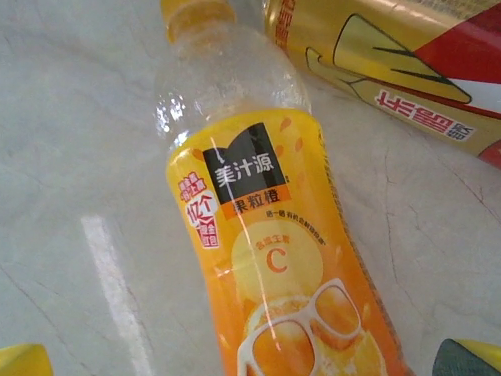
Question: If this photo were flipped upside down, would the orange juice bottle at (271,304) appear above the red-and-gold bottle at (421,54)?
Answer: yes

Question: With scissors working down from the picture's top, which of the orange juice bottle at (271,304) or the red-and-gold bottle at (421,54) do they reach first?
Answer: the red-and-gold bottle

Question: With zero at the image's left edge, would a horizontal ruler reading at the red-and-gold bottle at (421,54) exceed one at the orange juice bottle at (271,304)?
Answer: yes

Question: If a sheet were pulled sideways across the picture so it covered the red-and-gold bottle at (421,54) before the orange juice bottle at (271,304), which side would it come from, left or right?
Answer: right

